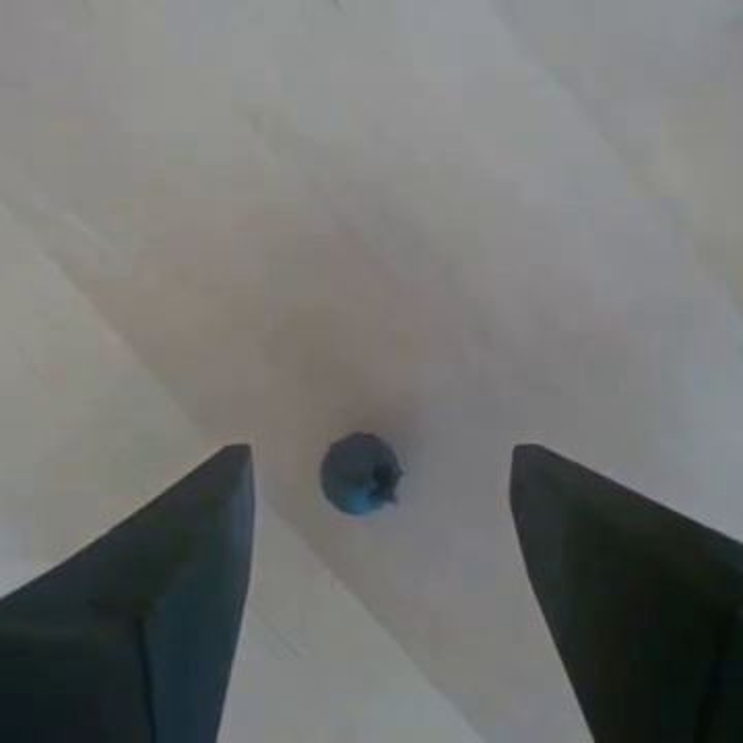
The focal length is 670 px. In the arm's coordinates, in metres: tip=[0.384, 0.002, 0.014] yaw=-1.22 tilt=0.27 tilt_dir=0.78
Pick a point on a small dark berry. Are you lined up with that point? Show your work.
Small dark berry: pixel (362, 475)
Spot straight below the gripper: (393, 456)
Gap right in the image: about -0.006 m
Gap up in the image: about -0.004 m
Image right, in the arm's axes = (cos(yaw), sin(yaw)) = (cos(-1.22), sin(-1.22)) = (0.344, -0.939)
Image up, in the arm's axes = (-sin(yaw), cos(yaw)) = (0.939, 0.344)
Move = gap right * image right + gap up * image up = -0.006 * (0.344, -0.939) + (-0.004) * (0.939, 0.344) = (-0.006, 0.004) m
Target = tip + move = (0.384, 0.002) + (-0.006, 0.004) = (0.378, 0.006) m
Distance to move = sqrt((-0.006)^2 + 0.004^2) = 0.007 m
Lined up (within 0.02 m)? 0.007 < 0.02, so yes
